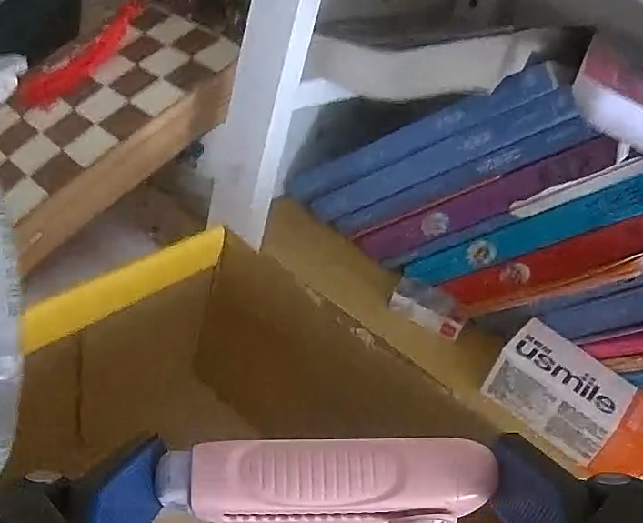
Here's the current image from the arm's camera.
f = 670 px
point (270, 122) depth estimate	0.427 metres
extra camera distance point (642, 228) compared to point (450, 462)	0.259 metres
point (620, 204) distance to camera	0.390 metres
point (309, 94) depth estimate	0.444 metres
